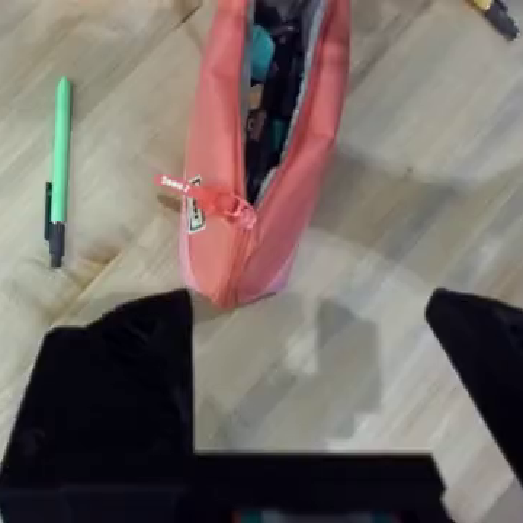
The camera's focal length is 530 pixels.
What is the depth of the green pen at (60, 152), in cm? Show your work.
True span ≈ 14.5 cm
Opposite edges: (53, 267), (66, 78)
Span in pixels = √((66 - 53)² + (267 - 78)²) = 189 px
Depth = focal length · true span / span in pixels = 530 · 14.5 / 189 = 40.7 cm
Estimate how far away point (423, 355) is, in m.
0.390
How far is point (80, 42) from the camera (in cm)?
41.2
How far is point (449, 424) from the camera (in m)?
0.384
